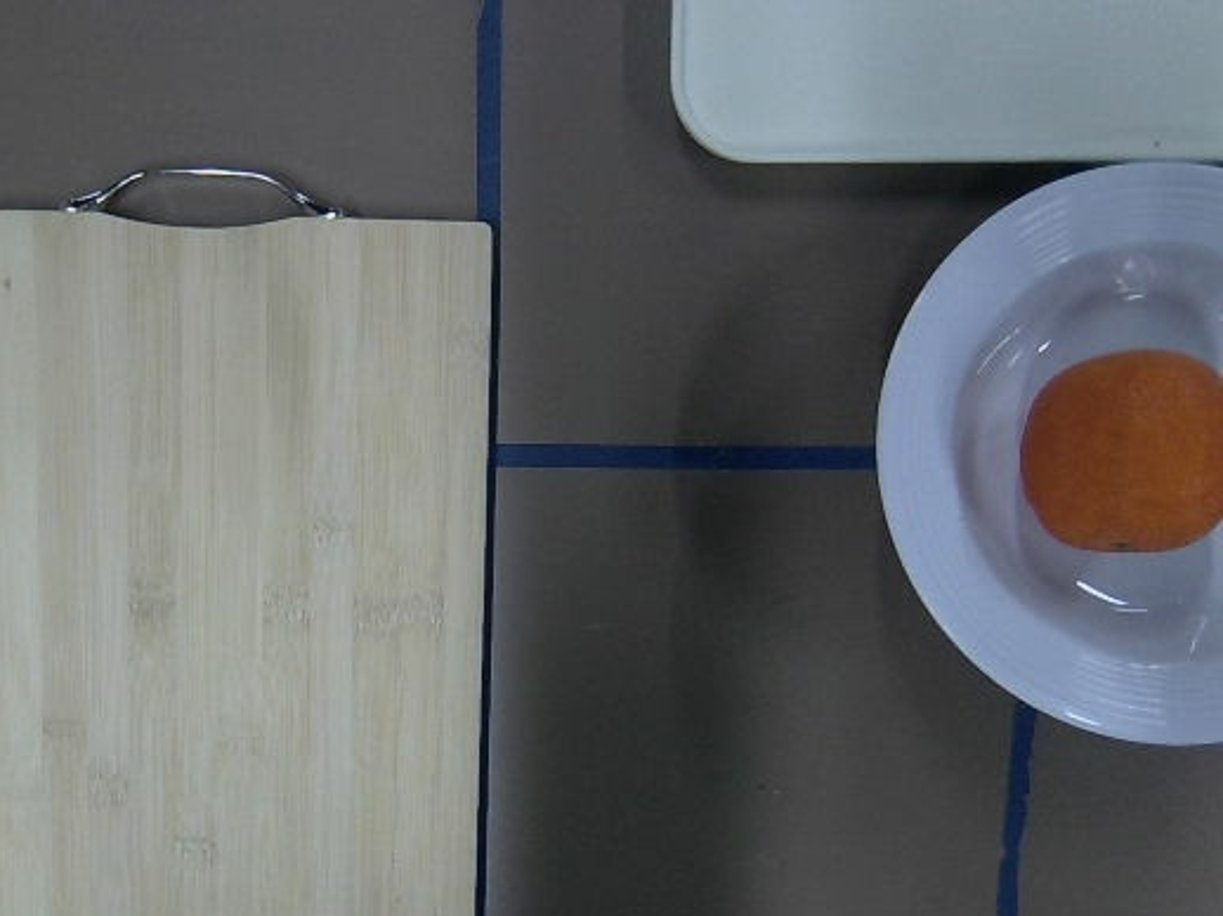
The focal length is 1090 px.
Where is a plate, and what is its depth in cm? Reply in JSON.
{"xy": [1106, 260], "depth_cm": 43.2}
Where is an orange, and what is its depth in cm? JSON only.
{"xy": [1120, 454], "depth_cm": 42.2}
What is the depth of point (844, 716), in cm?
48.5
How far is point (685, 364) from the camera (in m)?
0.465
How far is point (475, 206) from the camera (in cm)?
45.6
